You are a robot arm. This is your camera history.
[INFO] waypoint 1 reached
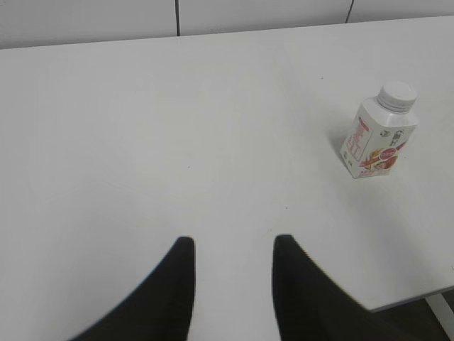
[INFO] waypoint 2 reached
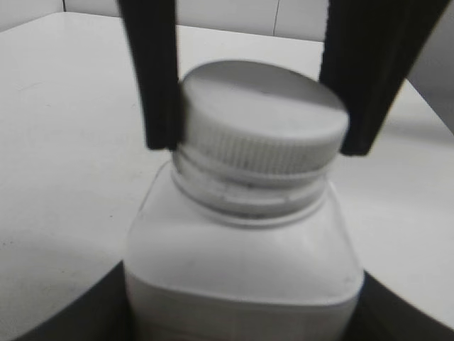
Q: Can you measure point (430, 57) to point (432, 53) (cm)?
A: 0.5 cm.
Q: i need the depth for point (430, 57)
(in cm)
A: 51.2 cm.
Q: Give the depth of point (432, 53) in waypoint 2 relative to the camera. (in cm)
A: 51.0 cm.
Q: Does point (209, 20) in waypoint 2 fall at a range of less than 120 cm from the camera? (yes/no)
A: Yes.
